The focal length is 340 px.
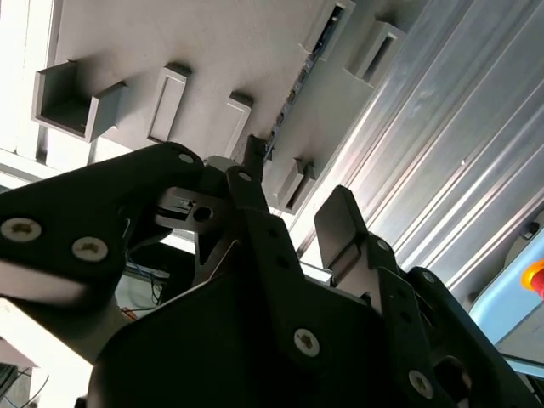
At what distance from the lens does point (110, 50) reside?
22.6cm

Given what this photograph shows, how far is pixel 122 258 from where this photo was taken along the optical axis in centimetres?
6.9

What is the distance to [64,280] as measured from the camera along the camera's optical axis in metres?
0.061

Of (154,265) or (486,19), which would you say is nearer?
(486,19)

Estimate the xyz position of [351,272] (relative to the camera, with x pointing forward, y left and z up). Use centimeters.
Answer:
(11.9, -2.8, -2.5)

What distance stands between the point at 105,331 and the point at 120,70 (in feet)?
0.710

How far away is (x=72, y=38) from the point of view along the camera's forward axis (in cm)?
22.3

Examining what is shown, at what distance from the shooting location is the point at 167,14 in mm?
214

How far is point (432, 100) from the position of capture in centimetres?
24.6

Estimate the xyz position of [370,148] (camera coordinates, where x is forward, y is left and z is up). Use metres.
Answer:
(0.266, -0.079, 0.042)

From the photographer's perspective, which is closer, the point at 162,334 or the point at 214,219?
the point at 162,334

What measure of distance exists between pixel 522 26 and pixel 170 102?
9.53 inches

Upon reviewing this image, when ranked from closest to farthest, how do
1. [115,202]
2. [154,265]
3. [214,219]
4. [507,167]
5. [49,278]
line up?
[49,278]
[115,202]
[214,219]
[507,167]
[154,265]

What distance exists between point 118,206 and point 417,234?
288 mm

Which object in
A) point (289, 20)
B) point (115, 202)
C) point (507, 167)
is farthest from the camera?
point (507, 167)

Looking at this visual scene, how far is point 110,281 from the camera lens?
6.5 centimetres

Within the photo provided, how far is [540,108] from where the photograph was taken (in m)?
0.250

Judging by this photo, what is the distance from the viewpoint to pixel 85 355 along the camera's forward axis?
60 mm

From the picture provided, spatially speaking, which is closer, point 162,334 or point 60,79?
point 162,334

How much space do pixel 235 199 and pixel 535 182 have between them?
0.966ft

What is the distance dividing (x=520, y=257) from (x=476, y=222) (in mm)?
44

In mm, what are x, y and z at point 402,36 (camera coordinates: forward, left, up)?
(199, -78, 98)

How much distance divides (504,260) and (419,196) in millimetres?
119
